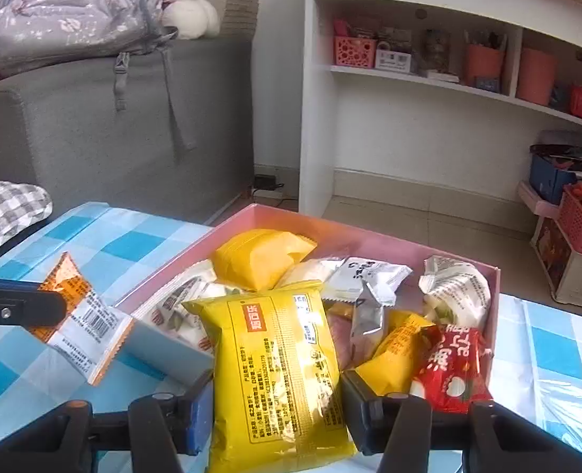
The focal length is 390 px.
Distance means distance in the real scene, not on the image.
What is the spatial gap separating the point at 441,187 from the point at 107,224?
104.4 cm

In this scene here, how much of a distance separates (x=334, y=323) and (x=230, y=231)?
154 millimetres

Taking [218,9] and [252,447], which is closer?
[252,447]

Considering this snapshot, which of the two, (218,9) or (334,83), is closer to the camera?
(218,9)

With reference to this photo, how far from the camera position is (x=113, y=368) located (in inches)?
10.30

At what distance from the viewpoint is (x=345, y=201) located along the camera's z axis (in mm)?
1276

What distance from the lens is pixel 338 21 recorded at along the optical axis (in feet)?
2.904

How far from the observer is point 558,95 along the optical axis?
0.859 metres

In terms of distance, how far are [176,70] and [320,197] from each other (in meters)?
0.540

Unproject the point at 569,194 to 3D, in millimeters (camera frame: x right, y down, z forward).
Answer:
(710, -132, 823)

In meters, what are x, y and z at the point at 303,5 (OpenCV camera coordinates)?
(0.040, -0.686, 1.018)

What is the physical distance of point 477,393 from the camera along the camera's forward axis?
17.7 cm

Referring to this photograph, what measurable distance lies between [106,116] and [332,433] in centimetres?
62.5

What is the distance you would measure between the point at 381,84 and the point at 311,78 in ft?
1.347

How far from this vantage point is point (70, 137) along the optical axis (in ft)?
1.703

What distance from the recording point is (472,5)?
605mm

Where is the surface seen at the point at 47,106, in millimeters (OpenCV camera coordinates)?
(-340, -198, 464)

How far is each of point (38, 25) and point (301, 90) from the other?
0.811m

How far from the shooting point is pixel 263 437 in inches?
4.42

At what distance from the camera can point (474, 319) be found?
267mm

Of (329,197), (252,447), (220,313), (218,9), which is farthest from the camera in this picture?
(329,197)

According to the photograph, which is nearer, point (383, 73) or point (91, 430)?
point (91, 430)

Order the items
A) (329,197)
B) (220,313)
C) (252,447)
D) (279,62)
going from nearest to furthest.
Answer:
1. (252,447)
2. (220,313)
3. (279,62)
4. (329,197)
